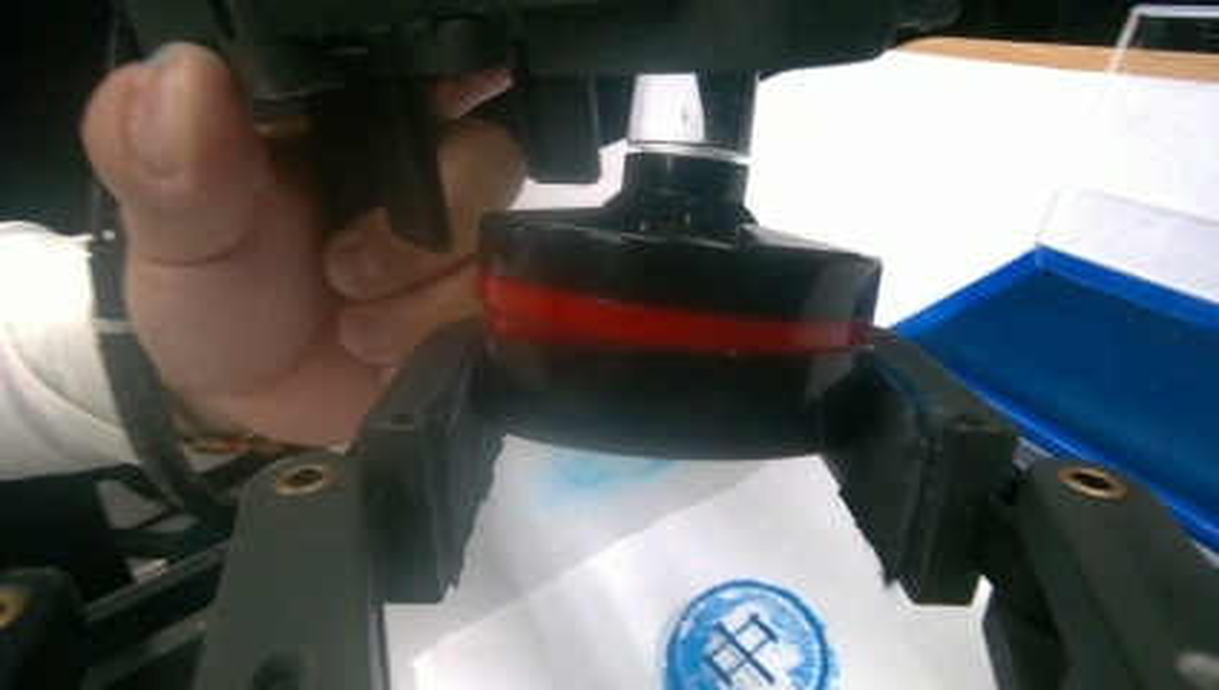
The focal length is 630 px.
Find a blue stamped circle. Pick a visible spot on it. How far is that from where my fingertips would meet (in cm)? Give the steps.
Where the fingertips would meet: pixel (658, 381), depth ≈ 11.2 cm
Blue stamped circle: pixel (746, 639), depth ≈ 16.3 cm
Ahead = object depth − fingertip depth = 16.3 − 11.2 = 5.1 cm
Right of the fingertips ≈ 2.7 cm
Down from the fingertips ≈ 7.1 cm
Total distance = √(ahead² + right² + down²) = √(5.1² + 2.7² + 7.1²) = 9.1 cm
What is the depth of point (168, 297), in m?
0.126
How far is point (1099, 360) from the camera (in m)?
0.191
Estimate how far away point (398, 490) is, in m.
0.070
